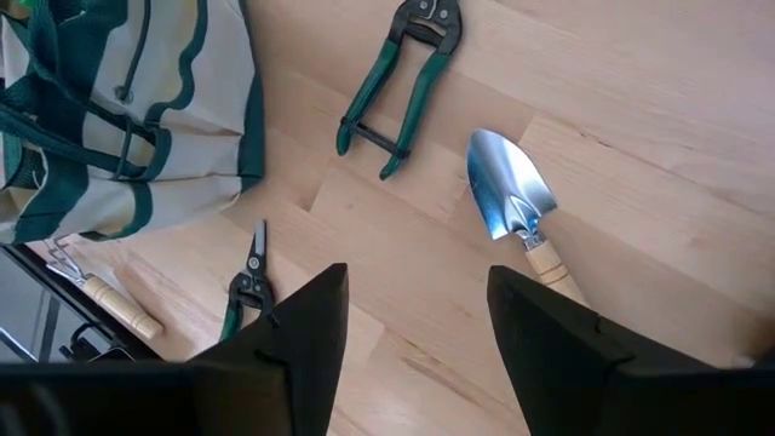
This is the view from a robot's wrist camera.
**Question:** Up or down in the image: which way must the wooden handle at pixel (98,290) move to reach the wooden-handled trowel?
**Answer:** up

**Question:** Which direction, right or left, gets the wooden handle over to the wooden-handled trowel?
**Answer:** right

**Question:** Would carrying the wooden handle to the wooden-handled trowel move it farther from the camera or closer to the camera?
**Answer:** closer

